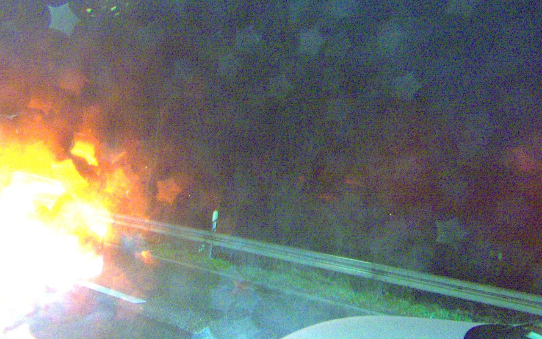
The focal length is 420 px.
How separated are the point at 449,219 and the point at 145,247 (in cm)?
2170

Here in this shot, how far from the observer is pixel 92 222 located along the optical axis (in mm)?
4835

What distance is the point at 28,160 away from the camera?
2111cm

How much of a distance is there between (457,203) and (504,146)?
11901 millimetres

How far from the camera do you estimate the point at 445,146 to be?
27350 mm

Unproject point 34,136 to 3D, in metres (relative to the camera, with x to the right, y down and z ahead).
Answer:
(-12.50, -1.72, 21.24)

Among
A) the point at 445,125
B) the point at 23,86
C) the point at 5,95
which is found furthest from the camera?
the point at 23,86

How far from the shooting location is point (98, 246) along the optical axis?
500cm

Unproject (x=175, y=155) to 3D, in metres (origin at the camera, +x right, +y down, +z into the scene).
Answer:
(-4.21, -0.59, 18.13)

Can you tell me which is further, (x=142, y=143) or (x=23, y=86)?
(x=23, y=86)

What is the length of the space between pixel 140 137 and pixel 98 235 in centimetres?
1446

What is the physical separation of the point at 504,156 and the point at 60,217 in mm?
14042

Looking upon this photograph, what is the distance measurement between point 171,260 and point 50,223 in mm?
5337

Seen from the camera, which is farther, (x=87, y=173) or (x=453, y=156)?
(x=453, y=156)

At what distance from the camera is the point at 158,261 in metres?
9.70

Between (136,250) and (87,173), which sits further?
(87,173)

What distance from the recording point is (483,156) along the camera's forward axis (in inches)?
973

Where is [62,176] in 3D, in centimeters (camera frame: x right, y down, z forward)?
(-937, 31, 1800)

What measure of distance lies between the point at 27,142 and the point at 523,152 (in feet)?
73.4

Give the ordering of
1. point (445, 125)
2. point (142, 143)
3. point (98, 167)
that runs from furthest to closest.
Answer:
point (98, 167), point (142, 143), point (445, 125)

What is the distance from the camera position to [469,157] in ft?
81.2

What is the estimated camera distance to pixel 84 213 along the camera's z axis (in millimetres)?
4739

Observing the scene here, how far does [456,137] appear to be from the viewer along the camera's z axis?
1084 inches
